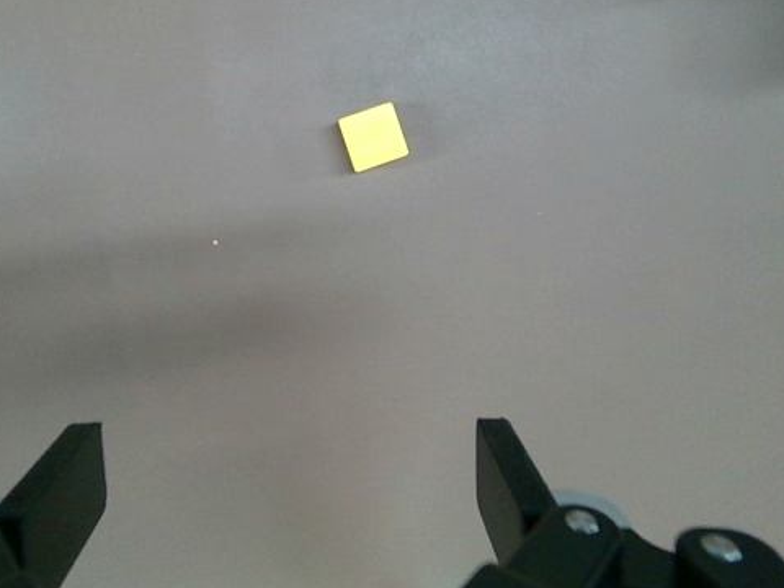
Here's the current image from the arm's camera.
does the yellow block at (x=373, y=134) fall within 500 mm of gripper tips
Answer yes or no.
Yes
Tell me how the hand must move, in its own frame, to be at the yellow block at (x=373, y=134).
Right: 50 mm, up: 73 mm, forward: 396 mm
